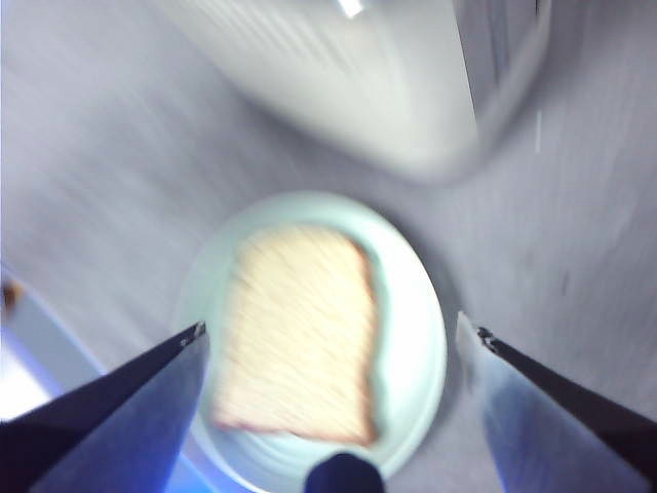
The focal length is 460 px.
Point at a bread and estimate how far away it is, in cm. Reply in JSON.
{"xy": [272, 313], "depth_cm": 34.3}
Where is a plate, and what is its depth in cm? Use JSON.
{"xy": [412, 333], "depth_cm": 31.4}
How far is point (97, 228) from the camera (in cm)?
45.9
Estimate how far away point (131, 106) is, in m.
0.48
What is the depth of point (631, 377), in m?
0.27
